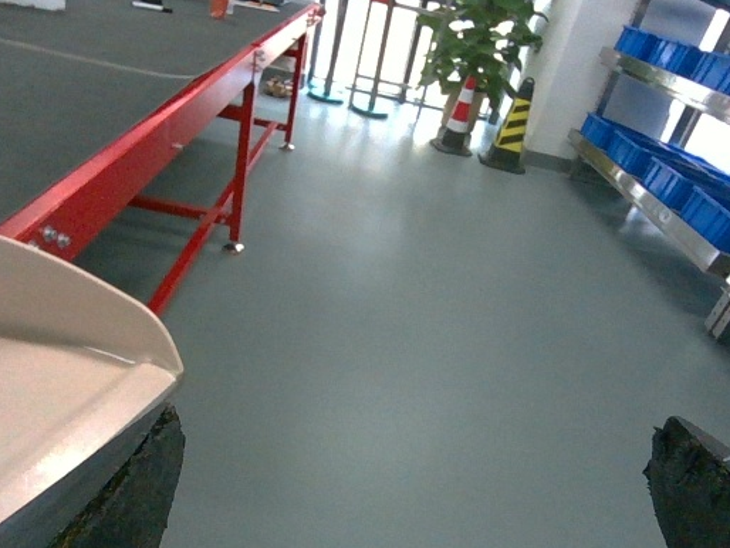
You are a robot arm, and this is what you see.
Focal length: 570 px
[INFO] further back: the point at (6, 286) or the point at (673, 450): The point at (6, 286).
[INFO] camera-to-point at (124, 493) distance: 7.8 cm.
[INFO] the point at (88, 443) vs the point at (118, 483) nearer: The point at (118, 483).
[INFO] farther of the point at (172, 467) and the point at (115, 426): The point at (115, 426).
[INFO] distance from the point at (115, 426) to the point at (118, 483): 18.2 cm.
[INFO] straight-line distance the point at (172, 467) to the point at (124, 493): 2.6 cm.
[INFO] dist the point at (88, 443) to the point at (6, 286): 9.8 cm.
